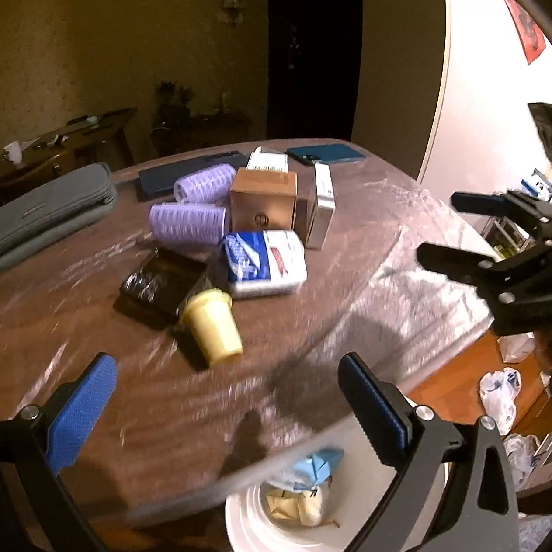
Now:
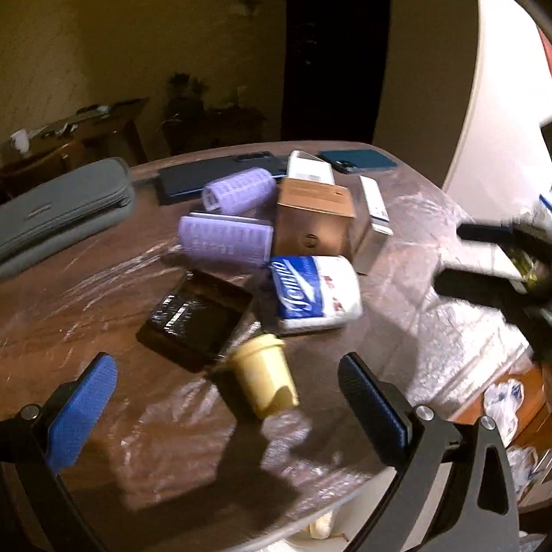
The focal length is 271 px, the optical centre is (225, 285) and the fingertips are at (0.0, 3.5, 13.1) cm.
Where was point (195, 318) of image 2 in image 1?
[161, 288]
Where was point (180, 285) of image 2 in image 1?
[148, 261]
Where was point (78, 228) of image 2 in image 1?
[67, 223]
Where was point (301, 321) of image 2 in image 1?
[248, 284]
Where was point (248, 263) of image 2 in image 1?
[209, 242]
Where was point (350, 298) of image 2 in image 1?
[295, 264]
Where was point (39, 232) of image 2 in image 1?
[33, 227]
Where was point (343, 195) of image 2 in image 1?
[290, 178]
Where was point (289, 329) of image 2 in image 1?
[239, 292]
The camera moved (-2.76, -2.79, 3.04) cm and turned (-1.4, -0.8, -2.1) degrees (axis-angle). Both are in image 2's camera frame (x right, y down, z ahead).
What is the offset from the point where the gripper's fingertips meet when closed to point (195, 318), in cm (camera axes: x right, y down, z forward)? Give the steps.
Same point in image 1: (161, 288)
Lens distortion: small
Corrected for the turn = (161, 288) rotated by (1.4, 0.8, 2.1) degrees = (165, 279)
Parallax in y = 279 - 318 = -39 px
Pixels from centre = 279 - 285 = -6 px
Depth = (focal length * move down - pixels from centre * move ahead) / parallax = (271 * (-2.79) - (-6) * 3.04) / (-39) = (-756.09 - (-18.24)) / (-39) = -737.85 / (-39) = 18.9 cm
Right of the camera = (x - centre x) * depth / focal length = (195 - 225) * 18.9 / 271 = -2.1 cm
Down from the camera = (y - centre y) * depth / focal length = (318 - 285) * 18.9 / 271 = 2.3 cm
From the fingertips = (right, down, depth) - fingertips = (-2.1, 2.3, 18.9) - (0.0, 3.5, 13.1) = (-2.1, -1.2, 5.8) cm
Is that point where the fingertips would close? no
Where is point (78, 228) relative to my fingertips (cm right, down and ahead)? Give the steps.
Same point in image 1: (67, 223)
Lens distortion: too large to triangulate
Depth: about 24.3 cm
Right of the camera: about -15.1 cm
Down from the camera: about -5.8 cm
From the fingertips = (right, down, depth) - fingertips = (-15.1, -5.8, 24.3) - (0.0, 3.5, 13.1) = (-15.1, -9.3, 11.2) cm
Is that point where the fingertips would close? no
